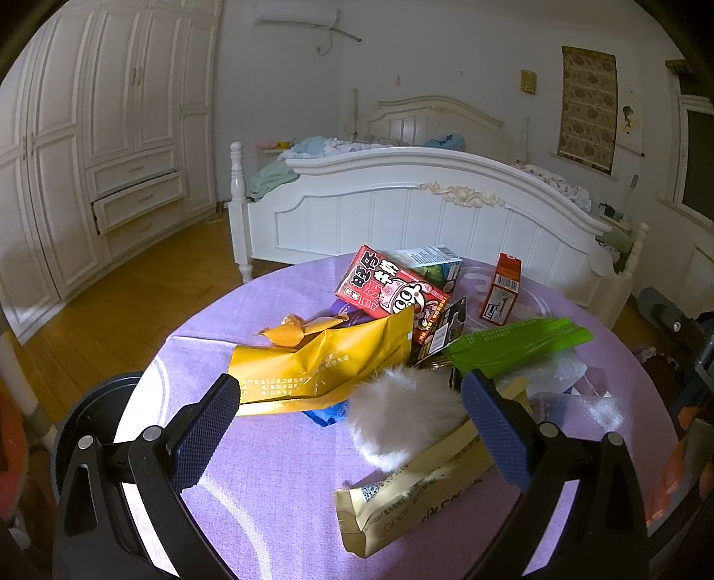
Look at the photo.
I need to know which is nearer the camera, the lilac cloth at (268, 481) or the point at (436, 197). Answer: The lilac cloth at (268, 481), it seems.
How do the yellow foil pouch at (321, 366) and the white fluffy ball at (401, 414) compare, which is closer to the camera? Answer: The nearer one is the white fluffy ball.
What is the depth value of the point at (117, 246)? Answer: Looks like 140.4cm.
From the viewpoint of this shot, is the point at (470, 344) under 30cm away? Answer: Yep
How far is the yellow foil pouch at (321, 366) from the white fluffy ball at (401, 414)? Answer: Just about 6.6cm.
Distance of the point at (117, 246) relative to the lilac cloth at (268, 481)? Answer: Around 209.6cm.
